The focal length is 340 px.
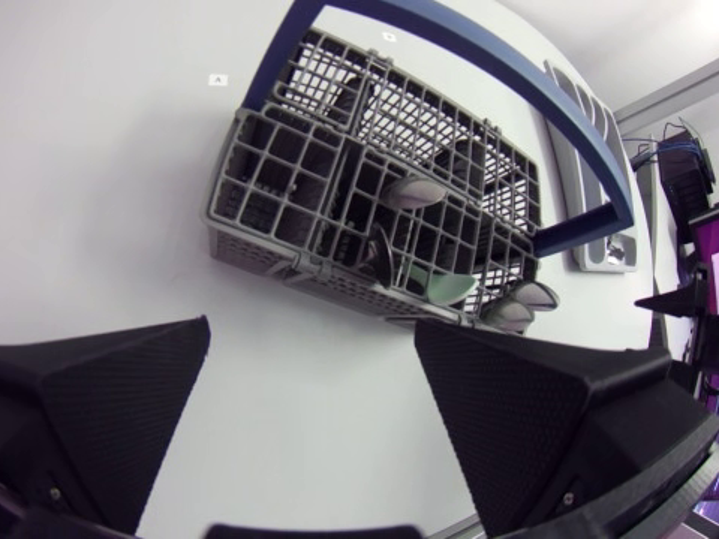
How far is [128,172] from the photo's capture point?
225 mm

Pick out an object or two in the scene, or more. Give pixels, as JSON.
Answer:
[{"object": "basket", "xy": [295, 195]}]

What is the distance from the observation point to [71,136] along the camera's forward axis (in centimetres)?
20.1

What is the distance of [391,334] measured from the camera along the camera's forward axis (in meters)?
0.307

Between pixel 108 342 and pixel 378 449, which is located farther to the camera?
pixel 378 449

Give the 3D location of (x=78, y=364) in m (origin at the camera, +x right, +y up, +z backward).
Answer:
(-0.050, -0.019, -0.045)

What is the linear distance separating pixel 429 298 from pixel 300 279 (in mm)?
89

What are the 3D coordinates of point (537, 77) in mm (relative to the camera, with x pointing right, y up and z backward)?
(70, 69, -100)

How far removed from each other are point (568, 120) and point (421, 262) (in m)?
0.106

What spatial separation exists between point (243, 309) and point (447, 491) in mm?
302

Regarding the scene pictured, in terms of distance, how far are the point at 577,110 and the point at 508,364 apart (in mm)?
114

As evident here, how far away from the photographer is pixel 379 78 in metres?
0.205

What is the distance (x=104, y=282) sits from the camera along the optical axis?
209 mm

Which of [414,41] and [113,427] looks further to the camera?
[414,41]

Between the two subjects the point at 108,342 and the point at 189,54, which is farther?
the point at 189,54

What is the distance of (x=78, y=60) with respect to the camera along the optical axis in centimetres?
20.2

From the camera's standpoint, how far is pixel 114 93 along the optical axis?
22.1 cm

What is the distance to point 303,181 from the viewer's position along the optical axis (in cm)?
17.7
